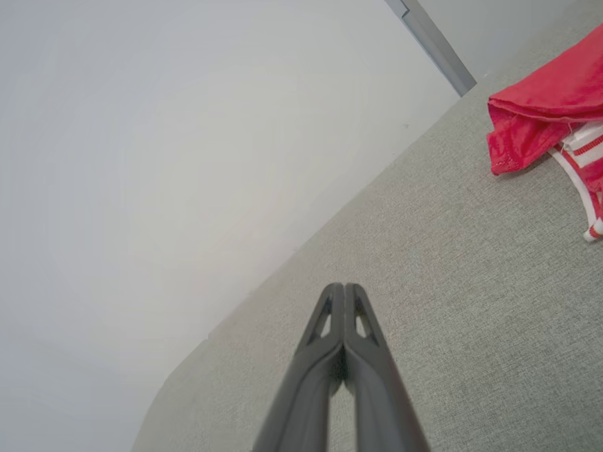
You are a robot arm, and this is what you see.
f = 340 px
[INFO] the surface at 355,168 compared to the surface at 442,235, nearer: surface at 442,235
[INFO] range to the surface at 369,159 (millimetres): 631
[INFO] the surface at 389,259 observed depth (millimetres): 297
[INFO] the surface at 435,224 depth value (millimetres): 274
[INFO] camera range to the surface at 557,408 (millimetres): 142
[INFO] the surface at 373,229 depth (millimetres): 351
